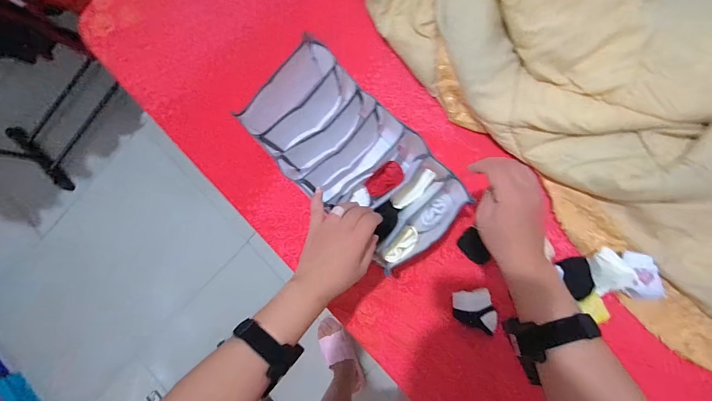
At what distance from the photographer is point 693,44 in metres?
0.459

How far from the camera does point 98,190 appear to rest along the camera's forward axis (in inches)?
50.35

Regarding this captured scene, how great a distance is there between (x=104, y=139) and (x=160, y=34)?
874mm

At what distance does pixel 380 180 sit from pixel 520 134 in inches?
9.32

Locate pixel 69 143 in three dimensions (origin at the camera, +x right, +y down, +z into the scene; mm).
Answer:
(-1105, -221, 1213)

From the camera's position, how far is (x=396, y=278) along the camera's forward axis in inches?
22.36

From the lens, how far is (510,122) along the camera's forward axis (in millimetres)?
508

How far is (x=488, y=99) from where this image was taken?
515 mm

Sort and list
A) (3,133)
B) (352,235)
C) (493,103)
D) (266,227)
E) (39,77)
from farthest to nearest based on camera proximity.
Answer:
1. (3,133)
2. (39,77)
3. (266,227)
4. (493,103)
5. (352,235)

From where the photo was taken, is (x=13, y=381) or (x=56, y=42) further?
(x=13, y=381)

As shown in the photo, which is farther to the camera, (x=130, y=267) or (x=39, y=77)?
(x=130, y=267)

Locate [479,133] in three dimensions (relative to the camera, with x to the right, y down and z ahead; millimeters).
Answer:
(220, -119, 561)

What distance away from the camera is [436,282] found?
0.559m

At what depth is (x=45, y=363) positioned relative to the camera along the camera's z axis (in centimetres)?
125.1

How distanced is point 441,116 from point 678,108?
335 millimetres

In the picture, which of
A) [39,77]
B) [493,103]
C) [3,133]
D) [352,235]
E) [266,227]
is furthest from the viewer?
[3,133]

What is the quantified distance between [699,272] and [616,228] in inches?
5.00

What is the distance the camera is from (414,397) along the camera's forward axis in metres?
0.558

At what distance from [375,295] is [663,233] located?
47.5 centimetres

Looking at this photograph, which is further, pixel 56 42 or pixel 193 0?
pixel 56 42

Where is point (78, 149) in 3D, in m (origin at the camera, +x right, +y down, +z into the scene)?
(-1.084, -0.200, 1.227)

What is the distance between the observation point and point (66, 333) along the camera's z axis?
52.06 inches

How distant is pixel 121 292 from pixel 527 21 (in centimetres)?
180.1
